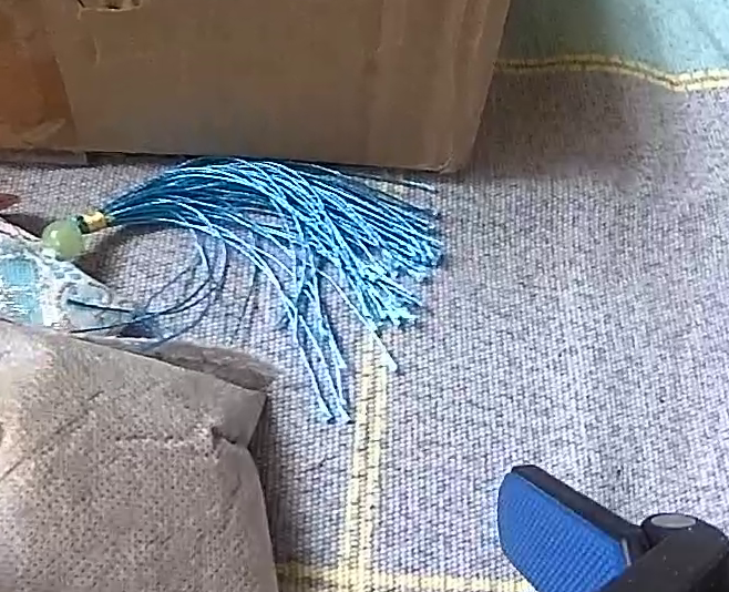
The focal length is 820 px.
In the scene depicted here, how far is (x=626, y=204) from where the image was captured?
0.213m

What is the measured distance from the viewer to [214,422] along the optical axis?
0.508 feet

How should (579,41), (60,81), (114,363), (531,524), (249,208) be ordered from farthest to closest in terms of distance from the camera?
(579,41) > (249,208) > (60,81) > (114,363) > (531,524)

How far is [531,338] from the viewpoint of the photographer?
197mm

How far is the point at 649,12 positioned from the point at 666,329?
0.410 ft

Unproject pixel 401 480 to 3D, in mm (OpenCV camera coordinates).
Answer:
(9, 40, 176)

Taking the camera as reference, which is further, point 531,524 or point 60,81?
point 60,81

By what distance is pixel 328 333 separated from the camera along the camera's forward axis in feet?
0.621

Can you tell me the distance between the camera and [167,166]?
0.207 meters

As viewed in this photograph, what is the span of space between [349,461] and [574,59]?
14.5 cm

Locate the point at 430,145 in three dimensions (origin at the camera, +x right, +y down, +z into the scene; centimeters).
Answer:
(1.6, -3.6, 19.8)

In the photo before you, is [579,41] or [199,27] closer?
[199,27]

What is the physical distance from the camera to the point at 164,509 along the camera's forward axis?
0.138 meters

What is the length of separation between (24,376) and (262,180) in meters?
0.083

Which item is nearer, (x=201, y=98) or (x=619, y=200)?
(x=201, y=98)

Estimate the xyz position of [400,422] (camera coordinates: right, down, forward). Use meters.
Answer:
(0.008, 0.028, 0.182)

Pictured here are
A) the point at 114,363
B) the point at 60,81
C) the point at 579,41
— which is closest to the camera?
the point at 114,363

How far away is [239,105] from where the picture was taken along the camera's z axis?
0.187 meters

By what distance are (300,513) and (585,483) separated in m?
0.063

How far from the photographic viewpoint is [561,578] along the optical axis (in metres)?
0.116

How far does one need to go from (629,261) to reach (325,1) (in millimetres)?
104

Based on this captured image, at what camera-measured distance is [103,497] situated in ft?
0.438
